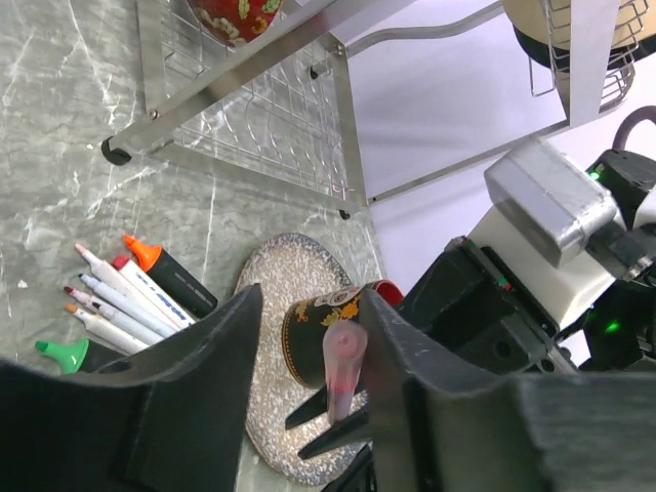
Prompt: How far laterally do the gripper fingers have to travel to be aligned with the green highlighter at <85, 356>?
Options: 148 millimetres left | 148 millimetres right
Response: 148 millimetres left

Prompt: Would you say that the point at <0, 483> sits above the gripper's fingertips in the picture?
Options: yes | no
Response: no

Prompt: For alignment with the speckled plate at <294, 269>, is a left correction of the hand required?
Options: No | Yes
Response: Yes

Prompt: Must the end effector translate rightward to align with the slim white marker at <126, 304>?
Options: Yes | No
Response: No

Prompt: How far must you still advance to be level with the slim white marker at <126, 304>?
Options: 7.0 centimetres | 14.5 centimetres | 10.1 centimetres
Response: 7.0 centimetres

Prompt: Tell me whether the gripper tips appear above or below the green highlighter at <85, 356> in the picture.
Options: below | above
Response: above

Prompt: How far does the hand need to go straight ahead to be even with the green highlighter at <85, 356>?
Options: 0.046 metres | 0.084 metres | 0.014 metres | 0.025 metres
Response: 0.025 metres

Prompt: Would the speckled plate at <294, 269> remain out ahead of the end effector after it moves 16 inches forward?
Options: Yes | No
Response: No

